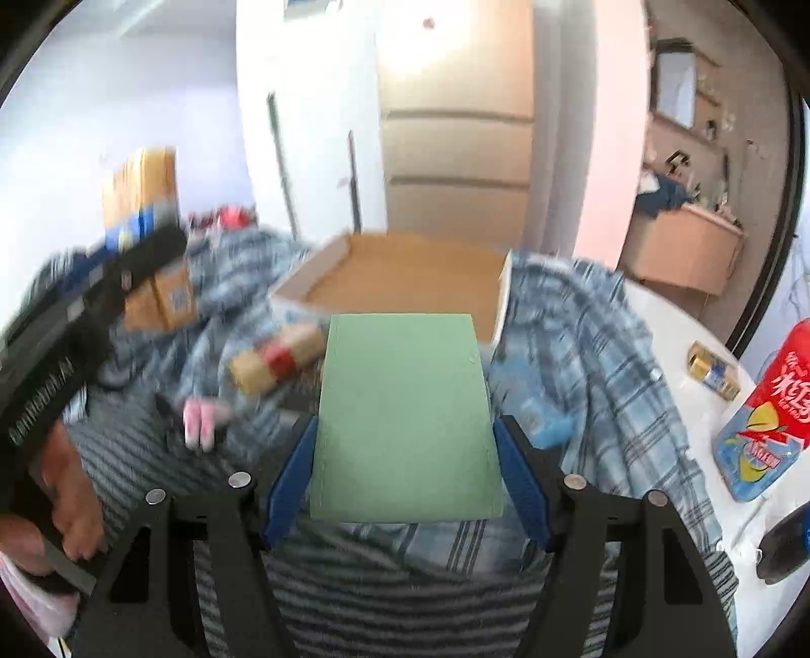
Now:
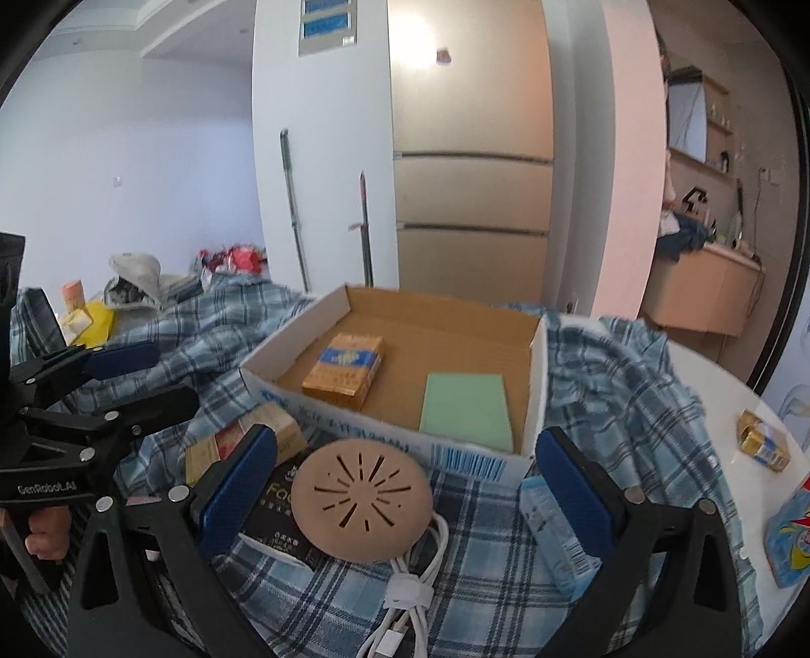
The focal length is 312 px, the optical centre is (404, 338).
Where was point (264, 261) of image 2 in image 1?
[253, 220]
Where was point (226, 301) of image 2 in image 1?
[240, 252]
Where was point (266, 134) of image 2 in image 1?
[252, 99]
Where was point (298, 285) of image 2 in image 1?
[292, 238]
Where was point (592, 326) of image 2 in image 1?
[555, 263]
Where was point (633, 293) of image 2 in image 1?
[611, 245]
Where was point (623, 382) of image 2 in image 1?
[574, 304]
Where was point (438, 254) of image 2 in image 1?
[424, 205]
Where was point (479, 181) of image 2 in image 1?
[462, 139]
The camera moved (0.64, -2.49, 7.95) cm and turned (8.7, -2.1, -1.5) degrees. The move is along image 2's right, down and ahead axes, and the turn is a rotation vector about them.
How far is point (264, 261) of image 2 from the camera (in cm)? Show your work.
Match in image 1: (253, 220)
Lens distortion: too large to triangulate
Estimated depth: about 309.4 cm
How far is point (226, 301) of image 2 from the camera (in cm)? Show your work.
Match in image 1: (240, 252)
Lens distortion: too large to triangulate
Estimated depth: about 40.3 cm
